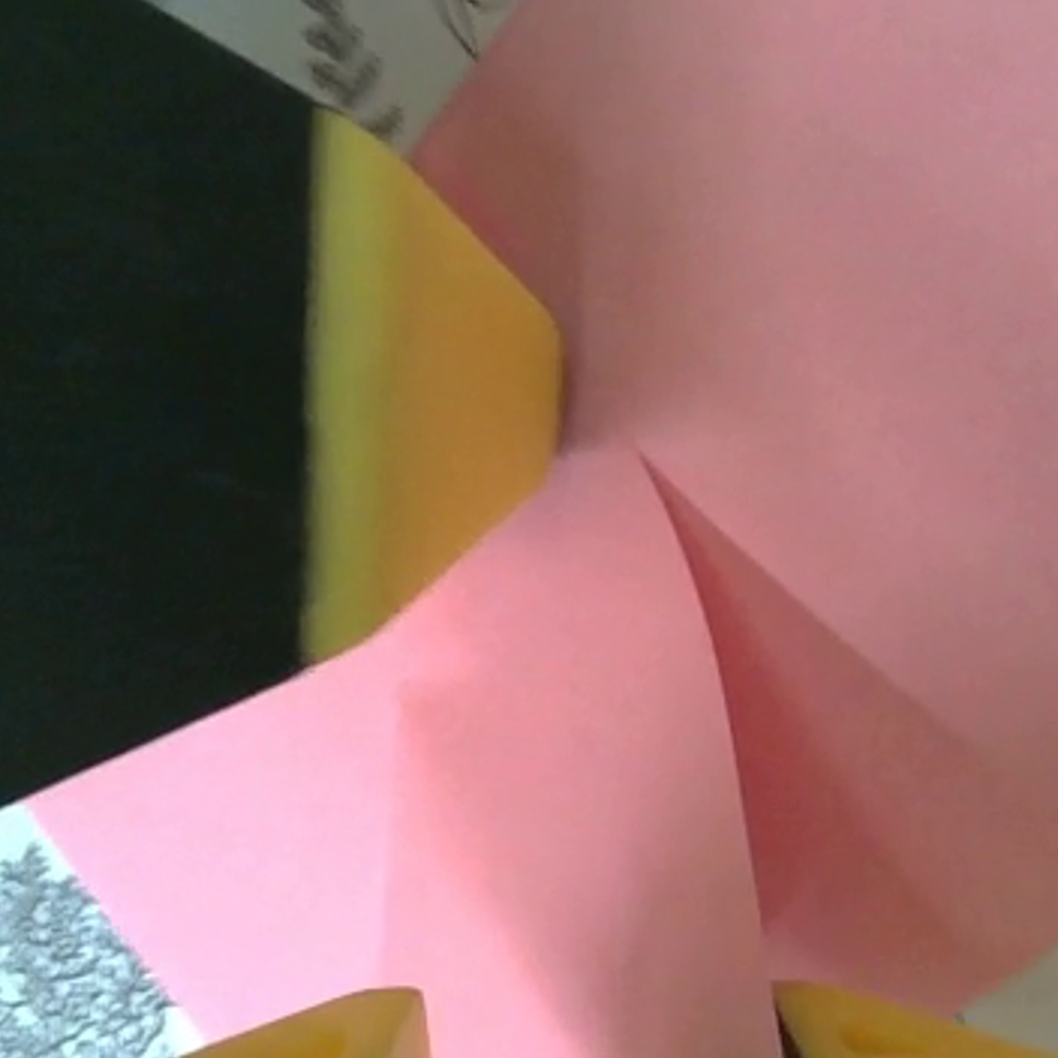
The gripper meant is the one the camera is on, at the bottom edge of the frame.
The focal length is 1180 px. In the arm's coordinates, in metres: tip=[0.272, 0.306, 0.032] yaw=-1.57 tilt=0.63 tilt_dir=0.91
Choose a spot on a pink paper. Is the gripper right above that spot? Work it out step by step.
Pink paper: pixel (485, 813)
Going straight down, the gripper lands at: (671, 970)
Offset right in the picture ≈ -0.023 m
Offset up in the picture ≈ 0.011 m
Picture right, in the arm's axes = (cos(yaw), sin(yaw)) = (cos(-1.57), sin(-1.57)) = (0.001, -1.000)
Picture up, in the arm's axes = (-sin(yaw), cos(yaw)) = (1.000, 0.001)
Move = offset right · picture right + offset up · picture up = -0.023 · (0.001, -1.000) + 0.011 · (1.000, 0.001) = (0.011, 0.023) m
New position = tip + move = (0.272, 0.306) + (0.011, 0.023) = (0.283, 0.329) m
Distance to move = √(0.011² + 0.023²) = 0.025 m
Lined up (within 0.02 m)? 0.025 ≥ 0.02, so no
